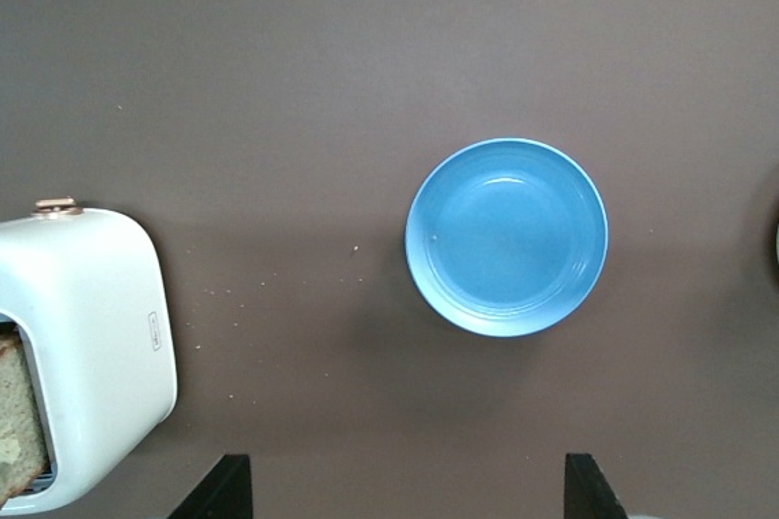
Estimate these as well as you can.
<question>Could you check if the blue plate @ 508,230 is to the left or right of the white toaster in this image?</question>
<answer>Right</answer>
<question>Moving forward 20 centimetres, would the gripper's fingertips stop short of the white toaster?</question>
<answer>Yes</answer>
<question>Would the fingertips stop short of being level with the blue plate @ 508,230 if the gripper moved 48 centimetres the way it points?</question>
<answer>No</answer>
